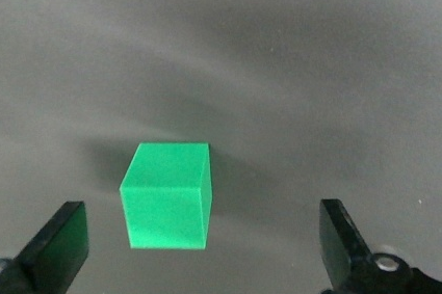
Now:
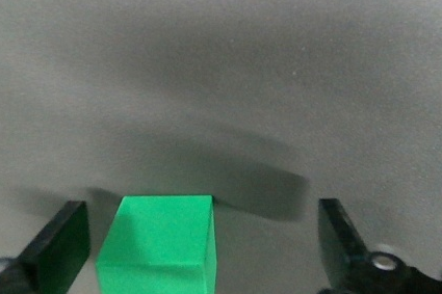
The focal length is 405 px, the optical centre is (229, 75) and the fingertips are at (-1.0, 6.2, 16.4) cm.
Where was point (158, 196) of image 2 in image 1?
[166, 143]
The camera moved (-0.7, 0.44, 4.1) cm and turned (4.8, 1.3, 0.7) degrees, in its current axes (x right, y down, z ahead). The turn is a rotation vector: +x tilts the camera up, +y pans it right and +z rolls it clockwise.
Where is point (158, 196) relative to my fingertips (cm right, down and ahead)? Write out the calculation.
In image 1: (166, 143)
Lens distortion: small, but the parallax is too slight for a reliable depth
Depth ≈ 15.4 cm
Right of the camera = (x - centre x) × depth / focal length = (158 - 229) × 15.4 / 405 = -2.7 cm
Down from the camera = (y - centre y) × depth / focal length = (196 - 75) × 15.4 / 405 = 4.6 cm
Offset = (right, down, depth) - fingertips = (-2.7, 4.6, 15.4) - (-1.0, 6.2, 16.4) = (-1.7, -1.6, -1.0) cm
If I closed now, would that point be between the fingertips? maybe
